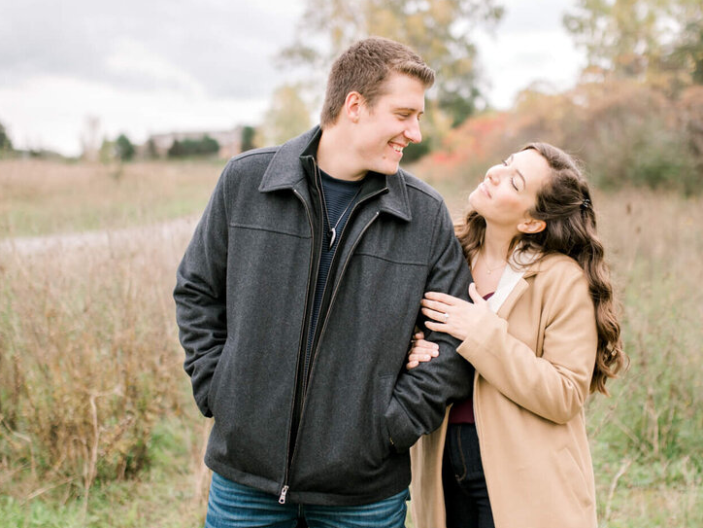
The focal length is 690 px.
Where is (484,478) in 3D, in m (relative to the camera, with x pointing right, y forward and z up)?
(0.42, 2.14, -0.67)

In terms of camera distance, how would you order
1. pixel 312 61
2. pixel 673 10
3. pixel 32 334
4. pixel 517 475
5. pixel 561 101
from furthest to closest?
pixel 312 61 → pixel 673 10 → pixel 561 101 → pixel 32 334 → pixel 517 475

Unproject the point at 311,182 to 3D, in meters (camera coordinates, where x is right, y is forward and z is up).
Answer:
(-0.12, 2.21, 0.26)

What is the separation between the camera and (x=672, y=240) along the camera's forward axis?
8.24 metres

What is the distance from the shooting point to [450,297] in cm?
213

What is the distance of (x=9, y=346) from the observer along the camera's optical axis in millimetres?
4727

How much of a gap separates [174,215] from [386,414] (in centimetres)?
499

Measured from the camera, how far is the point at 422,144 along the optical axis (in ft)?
108

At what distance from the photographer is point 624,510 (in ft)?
12.6

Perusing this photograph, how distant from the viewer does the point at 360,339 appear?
2090 millimetres

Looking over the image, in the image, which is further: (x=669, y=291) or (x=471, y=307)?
(x=669, y=291)

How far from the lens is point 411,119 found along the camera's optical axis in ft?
7.22

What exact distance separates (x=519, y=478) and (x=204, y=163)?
45.9 feet

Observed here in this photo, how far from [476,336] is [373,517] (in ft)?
2.09

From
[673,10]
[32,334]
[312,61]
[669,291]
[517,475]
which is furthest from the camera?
[312,61]

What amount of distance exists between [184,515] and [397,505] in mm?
2236

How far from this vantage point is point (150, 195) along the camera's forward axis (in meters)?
6.23

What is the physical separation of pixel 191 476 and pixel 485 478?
2.84 meters

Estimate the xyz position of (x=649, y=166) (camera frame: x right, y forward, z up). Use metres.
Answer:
(5.61, 12.61, 1.83)

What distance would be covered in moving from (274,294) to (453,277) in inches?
22.4

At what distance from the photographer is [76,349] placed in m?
4.55

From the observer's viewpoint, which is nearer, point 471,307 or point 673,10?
point 471,307
